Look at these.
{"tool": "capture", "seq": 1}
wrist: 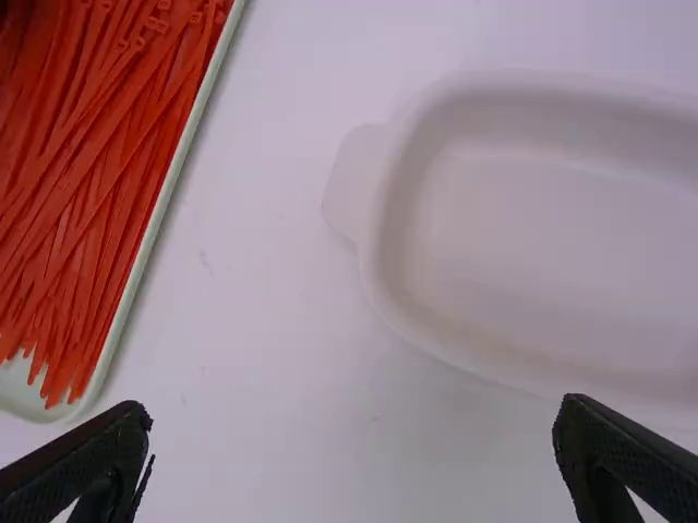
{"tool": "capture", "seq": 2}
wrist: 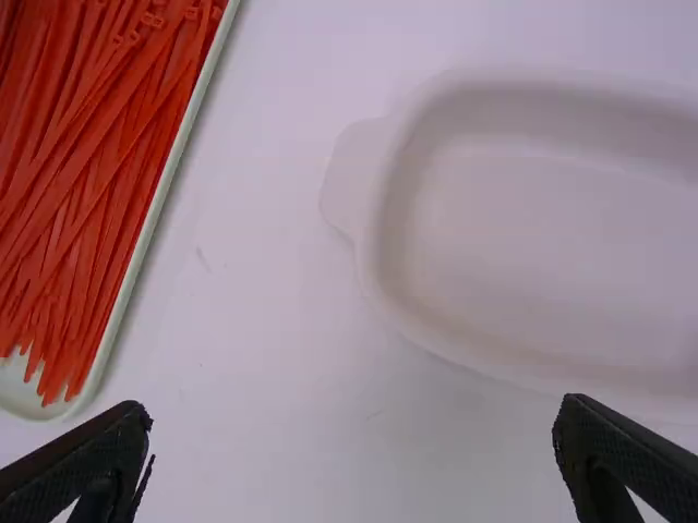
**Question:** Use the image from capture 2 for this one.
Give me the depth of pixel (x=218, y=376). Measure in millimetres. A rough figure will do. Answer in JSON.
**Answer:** {"value_mm": 245}

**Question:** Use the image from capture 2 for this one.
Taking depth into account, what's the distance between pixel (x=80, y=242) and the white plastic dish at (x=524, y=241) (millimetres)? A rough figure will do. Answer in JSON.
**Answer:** {"value_mm": 263}

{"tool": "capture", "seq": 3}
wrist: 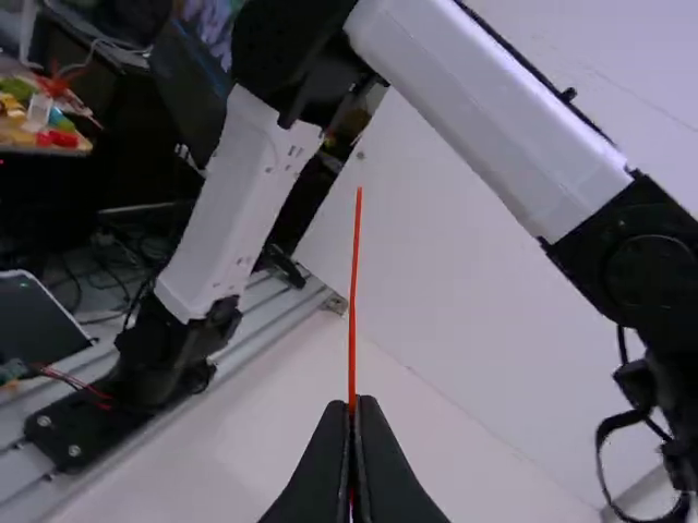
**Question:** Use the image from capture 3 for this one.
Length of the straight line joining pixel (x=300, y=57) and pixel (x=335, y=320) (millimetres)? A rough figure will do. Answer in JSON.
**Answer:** {"value_mm": 649}

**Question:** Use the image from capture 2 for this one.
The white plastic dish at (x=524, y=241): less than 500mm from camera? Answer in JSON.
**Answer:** {"value": true}

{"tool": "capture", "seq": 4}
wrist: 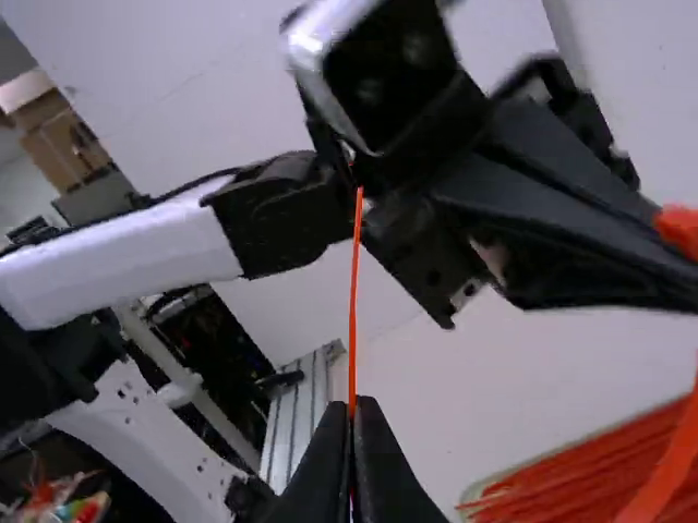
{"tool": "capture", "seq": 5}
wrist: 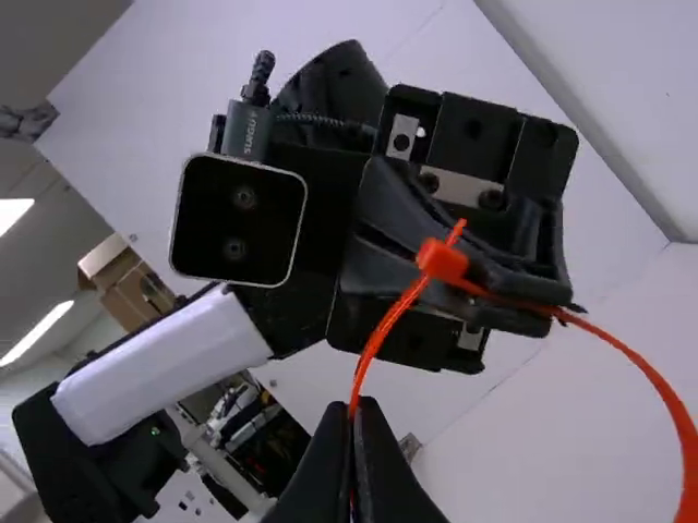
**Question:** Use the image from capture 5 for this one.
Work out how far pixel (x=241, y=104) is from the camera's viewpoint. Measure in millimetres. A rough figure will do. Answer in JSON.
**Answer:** {"value_mm": 145}

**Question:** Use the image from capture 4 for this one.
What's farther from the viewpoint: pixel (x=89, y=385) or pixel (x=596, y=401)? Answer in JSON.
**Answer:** {"value": "pixel (x=596, y=401)"}

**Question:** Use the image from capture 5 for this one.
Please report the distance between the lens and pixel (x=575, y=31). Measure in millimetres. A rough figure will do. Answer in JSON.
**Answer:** {"value_mm": 659}

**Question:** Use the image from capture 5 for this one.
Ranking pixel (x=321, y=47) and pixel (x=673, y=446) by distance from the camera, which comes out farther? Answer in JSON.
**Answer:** {"value": "pixel (x=321, y=47)"}

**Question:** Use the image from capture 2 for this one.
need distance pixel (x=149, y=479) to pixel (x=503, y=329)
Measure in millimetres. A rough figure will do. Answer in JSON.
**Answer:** {"value_mm": 214}

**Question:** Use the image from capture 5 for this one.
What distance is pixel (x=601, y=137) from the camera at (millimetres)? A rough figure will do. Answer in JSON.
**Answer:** {"value_mm": 786}

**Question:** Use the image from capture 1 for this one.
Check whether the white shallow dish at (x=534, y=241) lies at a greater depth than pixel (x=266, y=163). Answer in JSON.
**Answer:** {"value": false}

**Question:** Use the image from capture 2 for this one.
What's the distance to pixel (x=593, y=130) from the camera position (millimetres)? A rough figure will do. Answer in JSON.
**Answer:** {"value_mm": 219}

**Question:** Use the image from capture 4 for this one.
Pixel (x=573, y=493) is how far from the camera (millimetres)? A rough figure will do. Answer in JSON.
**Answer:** {"value_mm": 453}

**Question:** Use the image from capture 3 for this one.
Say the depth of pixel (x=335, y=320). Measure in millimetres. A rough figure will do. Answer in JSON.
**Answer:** {"value_mm": 864}

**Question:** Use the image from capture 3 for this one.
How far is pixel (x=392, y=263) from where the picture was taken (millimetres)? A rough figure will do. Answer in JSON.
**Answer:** {"value_mm": 829}

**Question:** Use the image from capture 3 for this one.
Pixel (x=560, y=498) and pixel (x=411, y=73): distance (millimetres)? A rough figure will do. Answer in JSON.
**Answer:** {"value_mm": 826}

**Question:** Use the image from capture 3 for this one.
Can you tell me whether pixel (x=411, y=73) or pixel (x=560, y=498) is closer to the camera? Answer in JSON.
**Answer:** {"value": "pixel (x=411, y=73)"}

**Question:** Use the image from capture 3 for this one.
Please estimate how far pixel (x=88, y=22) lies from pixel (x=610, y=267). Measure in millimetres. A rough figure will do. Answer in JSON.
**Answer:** {"value_mm": 2100}

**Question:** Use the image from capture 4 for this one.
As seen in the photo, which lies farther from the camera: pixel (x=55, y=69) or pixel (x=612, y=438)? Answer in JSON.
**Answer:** {"value": "pixel (x=55, y=69)"}

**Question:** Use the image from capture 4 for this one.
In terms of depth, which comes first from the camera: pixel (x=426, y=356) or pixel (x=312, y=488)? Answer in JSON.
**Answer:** {"value": "pixel (x=312, y=488)"}

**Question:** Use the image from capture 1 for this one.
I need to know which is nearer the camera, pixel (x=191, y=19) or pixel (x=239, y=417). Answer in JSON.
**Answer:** {"value": "pixel (x=239, y=417)"}

